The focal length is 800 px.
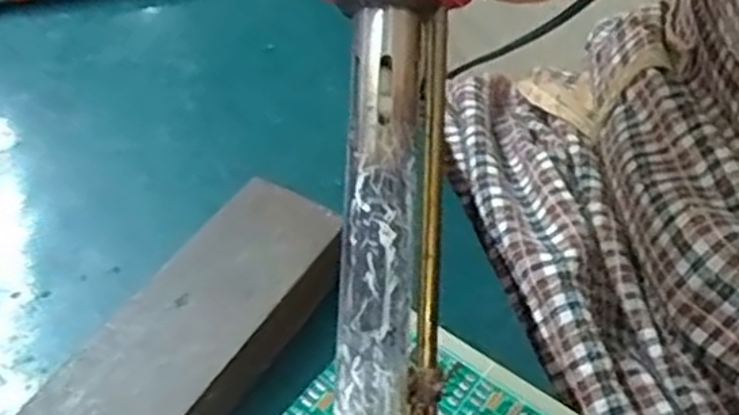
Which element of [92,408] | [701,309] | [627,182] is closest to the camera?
[92,408]

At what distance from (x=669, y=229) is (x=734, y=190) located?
0.024 metres

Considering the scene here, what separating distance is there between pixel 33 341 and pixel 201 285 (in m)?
0.049

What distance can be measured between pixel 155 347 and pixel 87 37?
0.492 feet

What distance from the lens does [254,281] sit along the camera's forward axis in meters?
0.200

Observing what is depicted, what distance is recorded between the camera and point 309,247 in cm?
20.5

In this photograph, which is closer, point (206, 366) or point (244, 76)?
point (206, 366)

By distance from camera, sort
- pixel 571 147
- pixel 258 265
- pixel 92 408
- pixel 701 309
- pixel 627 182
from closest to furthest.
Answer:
pixel 92 408 < pixel 258 265 < pixel 701 309 < pixel 627 182 < pixel 571 147

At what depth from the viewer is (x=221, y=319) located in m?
0.193

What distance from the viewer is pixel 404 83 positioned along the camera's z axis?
0.147m

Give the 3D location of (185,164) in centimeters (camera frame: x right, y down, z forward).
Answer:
(-5.6, -1.3, 25.3)

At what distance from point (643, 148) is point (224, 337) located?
0.523ft

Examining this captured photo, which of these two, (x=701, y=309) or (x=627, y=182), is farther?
(x=627, y=182)

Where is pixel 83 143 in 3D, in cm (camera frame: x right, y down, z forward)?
(-8.8, -2.0, 26.0)

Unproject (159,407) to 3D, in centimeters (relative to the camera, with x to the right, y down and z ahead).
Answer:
(-4.4, 4.2, 18.0)

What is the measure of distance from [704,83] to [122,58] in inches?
8.09

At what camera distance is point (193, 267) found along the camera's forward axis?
20.3cm

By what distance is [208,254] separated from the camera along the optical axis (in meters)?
0.206

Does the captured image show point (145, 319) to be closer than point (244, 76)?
Yes

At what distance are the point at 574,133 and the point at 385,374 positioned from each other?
0.207 m

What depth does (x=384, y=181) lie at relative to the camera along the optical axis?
0.144 metres

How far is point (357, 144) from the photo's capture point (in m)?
0.147

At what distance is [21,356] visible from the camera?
0.697 ft
